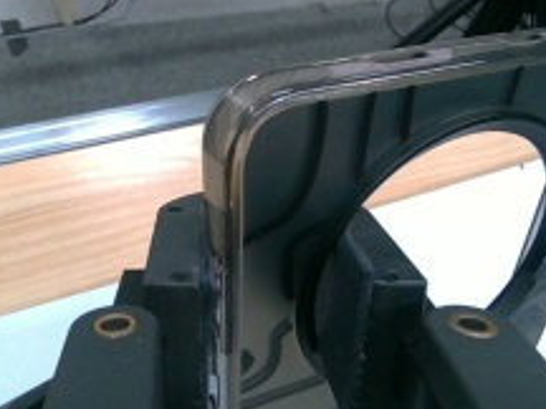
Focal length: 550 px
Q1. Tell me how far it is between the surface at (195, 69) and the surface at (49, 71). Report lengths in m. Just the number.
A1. 0.37

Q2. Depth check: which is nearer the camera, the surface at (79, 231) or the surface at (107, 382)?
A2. surface at (107, 382)

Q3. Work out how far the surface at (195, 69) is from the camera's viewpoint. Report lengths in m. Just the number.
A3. 1.42

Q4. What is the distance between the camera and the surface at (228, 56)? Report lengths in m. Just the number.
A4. 1.47

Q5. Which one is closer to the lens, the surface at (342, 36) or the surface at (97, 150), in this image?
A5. surface at (97, 150)

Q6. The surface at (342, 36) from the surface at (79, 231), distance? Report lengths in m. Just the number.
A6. 1.48

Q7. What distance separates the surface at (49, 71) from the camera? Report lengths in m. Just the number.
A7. 1.30

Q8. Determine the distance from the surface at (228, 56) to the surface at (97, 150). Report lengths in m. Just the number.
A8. 1.22

